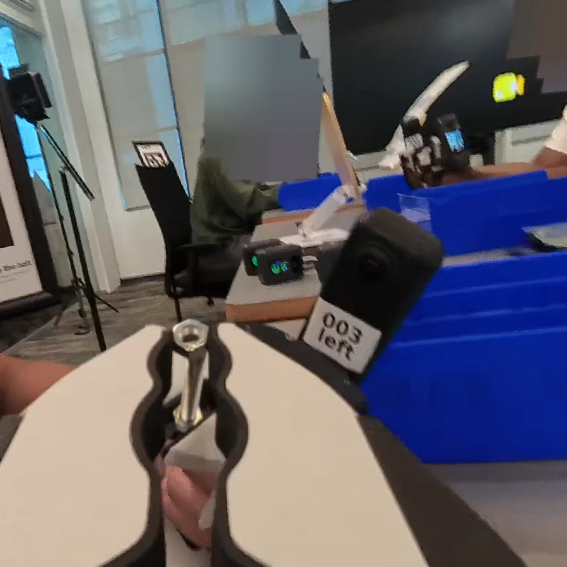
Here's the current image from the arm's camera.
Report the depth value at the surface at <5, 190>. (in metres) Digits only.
0.639
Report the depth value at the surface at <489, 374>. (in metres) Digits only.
0.354
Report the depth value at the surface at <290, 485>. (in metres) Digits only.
0.077
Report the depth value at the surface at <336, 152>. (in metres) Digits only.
1.270
